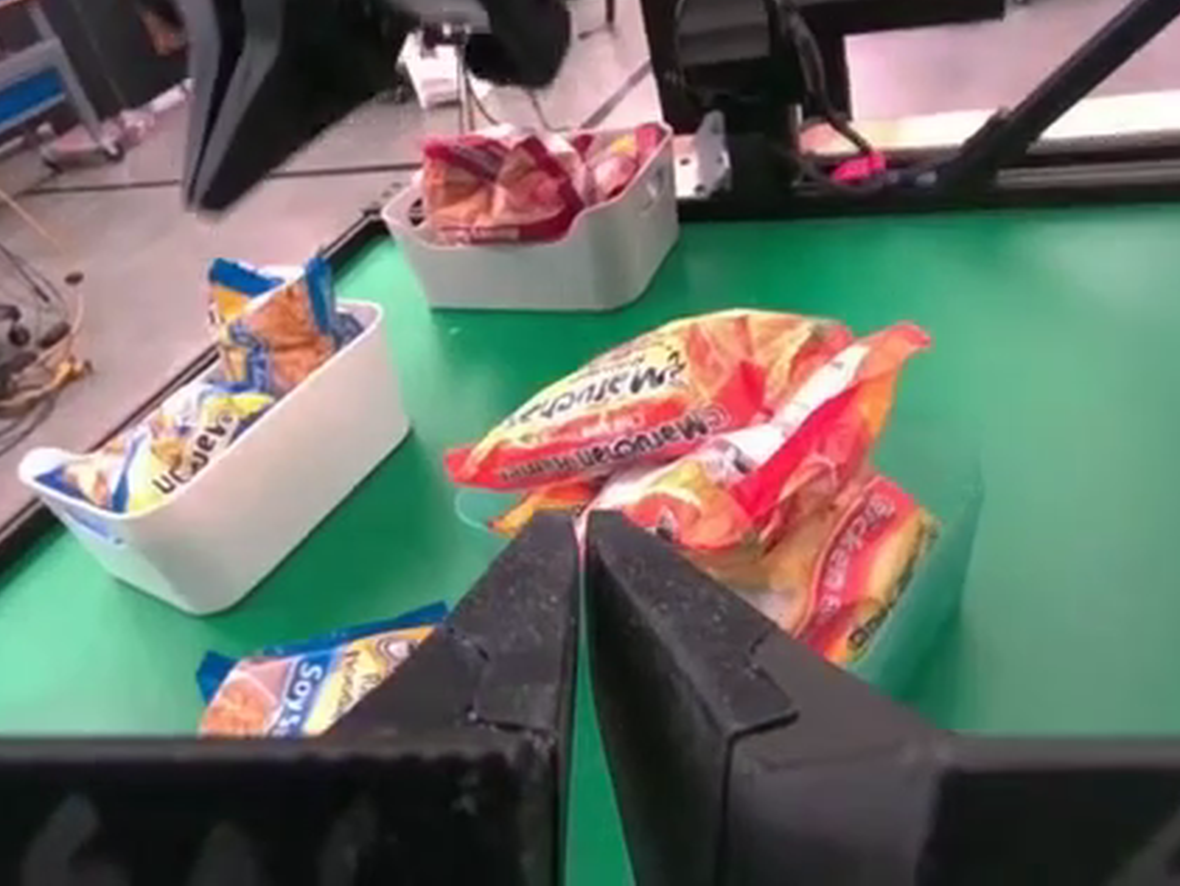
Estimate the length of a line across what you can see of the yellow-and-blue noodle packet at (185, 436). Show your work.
True size ≈ 10.8 cm
Opposite edges: (83, 501), (254, 393)
Size in the image = √((254 - 83)² + (501 - 393)²) = 202 px
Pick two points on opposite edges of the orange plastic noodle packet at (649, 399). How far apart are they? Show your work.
True size ≈ 17.3 cm
Opposite edges: (455, 481), (832, 323)
Size in the image = √((832 - 455)² + (481 - 323)²) = 409 px
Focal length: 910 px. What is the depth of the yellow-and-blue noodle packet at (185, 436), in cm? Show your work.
Depth = focal length × true size / size in the image = 910 × 10.8 / 202 = 48.7 cm
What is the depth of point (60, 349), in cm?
313.8
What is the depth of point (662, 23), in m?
1.051
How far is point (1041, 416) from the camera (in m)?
0.435
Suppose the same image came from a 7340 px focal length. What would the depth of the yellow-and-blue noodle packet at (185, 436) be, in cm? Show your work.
Depth = focal length × true size / size in the image = 7340 × 10.8 / 202 = 392.4 cm
